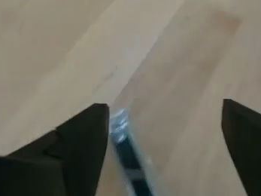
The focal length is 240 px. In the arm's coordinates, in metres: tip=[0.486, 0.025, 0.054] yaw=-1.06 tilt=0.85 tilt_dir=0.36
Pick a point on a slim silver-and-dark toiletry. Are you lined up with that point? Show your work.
Slim silver-and-dark toiletry: pixel (126, 149)
Going straight down, the gripper lands at: (143, 135)
Gap right in the picture ≈ -0.012 m
Gap up in the picture ≈ -0.009 m
Picture right, in the arm's axes = (cos(yaw), sin(yaw)) = (cos(-1.06), sin(-1.06)) = (0.489, -0.872)
Picture up, in the arm's axes = (-sin(yaw), cos(yaw)) = (0.872, 0.489)
Move = gap right * picture right + gap up * picture up = -0.012 * (0.489, -0.872) + (-0.009) * (0.872, 0.489) = (-0.014, 0.006) m
Target = tip + move = (0.486, 0.025) + (-0.014, 0.006) = (0.472, 0.031) m
Length of the move = sqrt((-0.014)^2 + 0.006^2) = 0.015 m
Lined up (within 0.02 m)? 0.015 < 0.02, so yes
